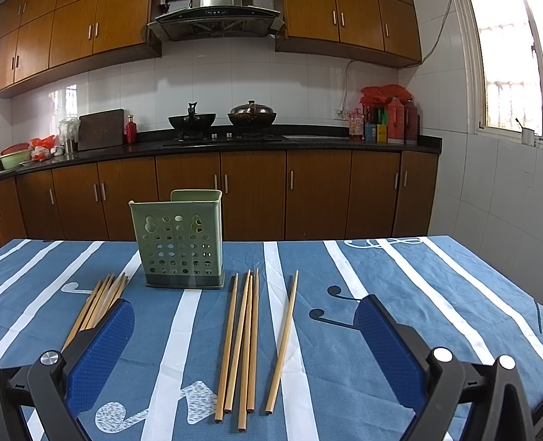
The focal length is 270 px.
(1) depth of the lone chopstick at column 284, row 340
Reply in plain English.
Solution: The camera sees the lone chopstick at column 284, row 340 at a depth of 30.1cm.
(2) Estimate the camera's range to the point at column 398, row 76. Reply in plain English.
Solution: In camera coordinates, the point at column 398, row 76 has a depth of 198.8cm.
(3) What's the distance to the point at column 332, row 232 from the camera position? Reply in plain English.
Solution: The z-distance from the camera to the point at column 332, row 232 is 174.4cm.
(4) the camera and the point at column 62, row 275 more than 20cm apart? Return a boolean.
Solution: true
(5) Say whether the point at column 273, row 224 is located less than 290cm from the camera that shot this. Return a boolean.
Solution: true
